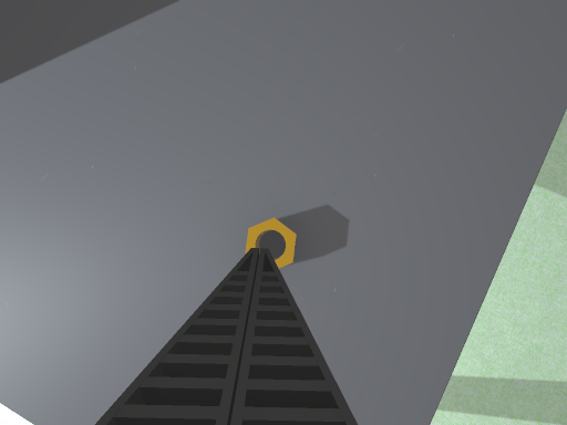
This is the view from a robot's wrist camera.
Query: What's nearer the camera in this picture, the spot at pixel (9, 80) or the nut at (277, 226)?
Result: The nut at (277, 226).
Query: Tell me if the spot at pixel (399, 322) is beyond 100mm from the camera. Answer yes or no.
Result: Yes.
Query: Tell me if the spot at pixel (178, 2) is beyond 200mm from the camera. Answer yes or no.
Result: Yes.
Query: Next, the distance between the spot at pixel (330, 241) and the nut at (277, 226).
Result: 50mm.
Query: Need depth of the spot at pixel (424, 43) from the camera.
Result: 222mm.
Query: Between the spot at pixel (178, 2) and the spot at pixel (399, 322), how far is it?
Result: 359mm.
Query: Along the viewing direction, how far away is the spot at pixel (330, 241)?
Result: 212mm.
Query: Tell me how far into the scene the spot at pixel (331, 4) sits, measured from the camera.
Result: 231mm.
